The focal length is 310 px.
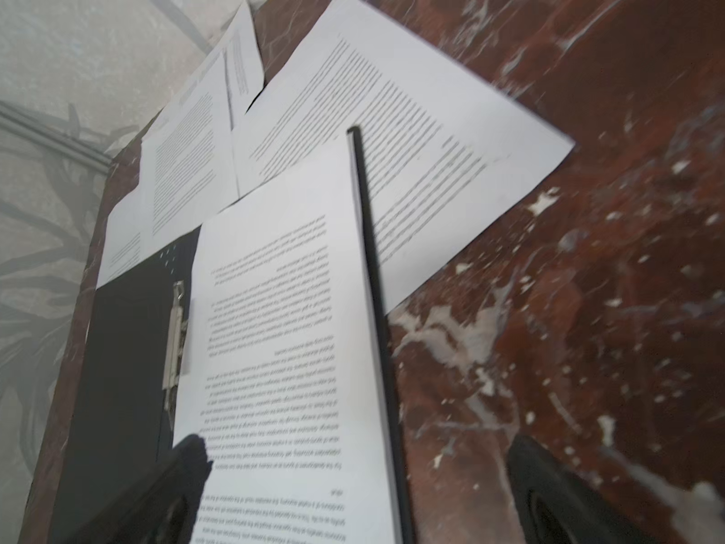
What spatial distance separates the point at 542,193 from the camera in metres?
0.162

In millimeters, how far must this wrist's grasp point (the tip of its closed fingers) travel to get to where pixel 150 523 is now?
52

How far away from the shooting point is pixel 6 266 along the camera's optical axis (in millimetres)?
518

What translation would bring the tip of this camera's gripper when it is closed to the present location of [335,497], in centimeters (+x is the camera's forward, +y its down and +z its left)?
(8.3, 7.1, 1.2)

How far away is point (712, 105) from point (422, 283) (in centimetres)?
14.3

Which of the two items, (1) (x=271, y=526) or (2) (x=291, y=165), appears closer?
(1) (x=271, y=526)

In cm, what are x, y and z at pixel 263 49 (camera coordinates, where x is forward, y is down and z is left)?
(37.8, -25.8, 12.4)

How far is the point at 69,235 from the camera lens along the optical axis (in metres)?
0.603

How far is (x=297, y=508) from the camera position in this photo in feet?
0.615

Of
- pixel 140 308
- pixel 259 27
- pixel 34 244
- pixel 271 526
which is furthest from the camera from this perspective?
pixel 34 244

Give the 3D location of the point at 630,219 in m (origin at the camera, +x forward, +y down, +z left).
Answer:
(0.140, -0.022, -0.119)

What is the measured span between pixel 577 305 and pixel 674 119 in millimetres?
88

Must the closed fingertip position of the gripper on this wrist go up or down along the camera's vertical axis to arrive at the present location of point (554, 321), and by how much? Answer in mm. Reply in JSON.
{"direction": "up", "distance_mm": 29}

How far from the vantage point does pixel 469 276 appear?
6.75 inches

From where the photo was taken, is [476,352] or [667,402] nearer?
[667,402]

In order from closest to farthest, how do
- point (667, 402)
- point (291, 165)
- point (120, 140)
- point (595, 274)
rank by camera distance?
1. point (667, 402)
2. point (595, 274)
3. point (291, 165)
4. point (120, 140)

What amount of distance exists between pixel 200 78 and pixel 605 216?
1.783ft

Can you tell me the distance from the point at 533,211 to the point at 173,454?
178 millimetres

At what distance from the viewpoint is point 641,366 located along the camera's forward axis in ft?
0.412

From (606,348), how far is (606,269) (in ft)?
0.107

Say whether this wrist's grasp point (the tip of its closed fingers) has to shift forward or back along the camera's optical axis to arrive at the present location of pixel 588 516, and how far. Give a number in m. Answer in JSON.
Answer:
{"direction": "back", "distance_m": 0.030}

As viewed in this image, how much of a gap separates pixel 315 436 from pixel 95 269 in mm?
540

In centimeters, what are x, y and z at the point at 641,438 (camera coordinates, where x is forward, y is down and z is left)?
(12.1, 6.0, -10.7)

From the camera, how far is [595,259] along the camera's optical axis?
0.143 meters

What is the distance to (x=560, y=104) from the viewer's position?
169 mm

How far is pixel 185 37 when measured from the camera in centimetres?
47.3

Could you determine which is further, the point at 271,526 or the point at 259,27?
the point at 259,27
